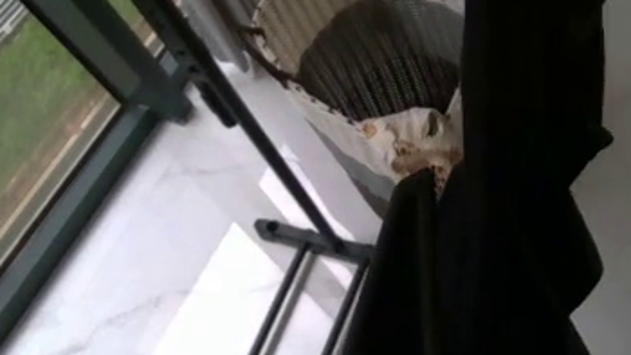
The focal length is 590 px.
In terms of distance to the camera, between pixel 213,69 and pixel 388,20 the larger belongs to pixel 388,20.
In terms of distance to the camera, between pixel 226,65 and pixel 118,51 the larger belongs to pixel 226,65.
In terms of distance to the camera, between pixel 282,287 and pixel 107,123 the larger belongs to pixel 107,123.
Measured from the camera, pixel 341,202 is 1.25 m away.
A straight line from pixel 226,65 to pixel 118,51 would be 0.30 m long.
The 3D distance between pixel 388,20 and pixel 341,202 comes to 0.38 m.
